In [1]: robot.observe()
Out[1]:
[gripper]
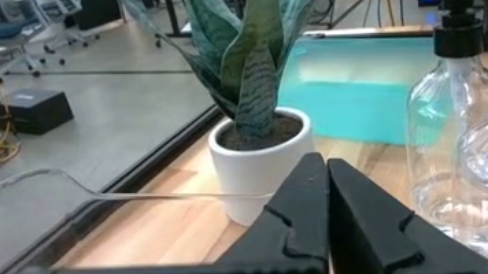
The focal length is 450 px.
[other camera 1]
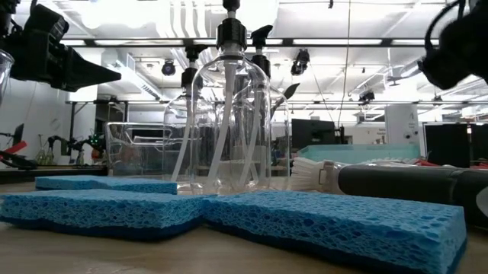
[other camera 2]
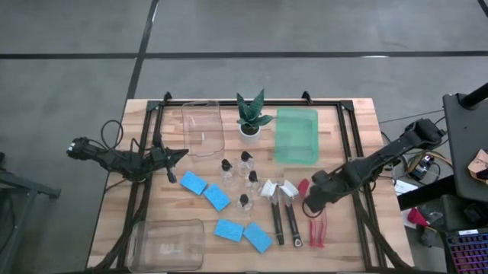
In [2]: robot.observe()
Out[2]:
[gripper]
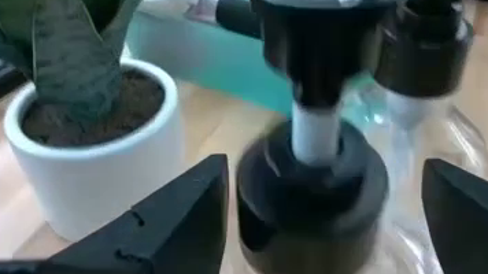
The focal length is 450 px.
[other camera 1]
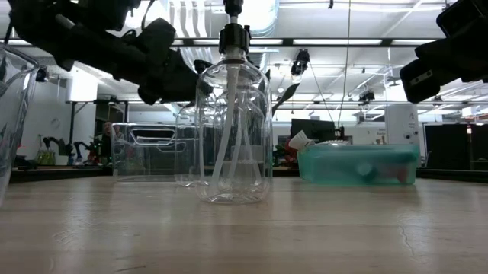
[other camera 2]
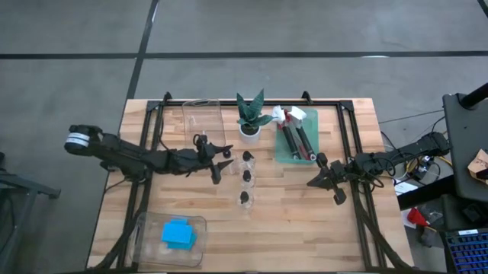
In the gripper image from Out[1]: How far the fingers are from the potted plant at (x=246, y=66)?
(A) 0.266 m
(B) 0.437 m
A
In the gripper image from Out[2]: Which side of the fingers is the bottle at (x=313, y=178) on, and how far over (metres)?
0.005 m to the left.
